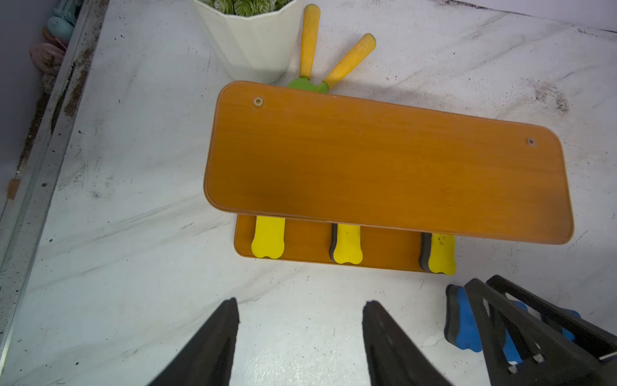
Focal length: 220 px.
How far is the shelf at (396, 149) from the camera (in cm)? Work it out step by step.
True span: about 9.6 cm
Opposite edges: (385, 227), (403, 105)
Span in the image = sqrt((403 - 385)^2 + (227 - 105)^2) = 123 px
Depth = focal length * true span / span in the image = 220 * 9.6 / 123 = 17.2 cm
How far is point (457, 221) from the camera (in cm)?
16.8
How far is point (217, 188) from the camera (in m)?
0.15
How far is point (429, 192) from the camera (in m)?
0.17
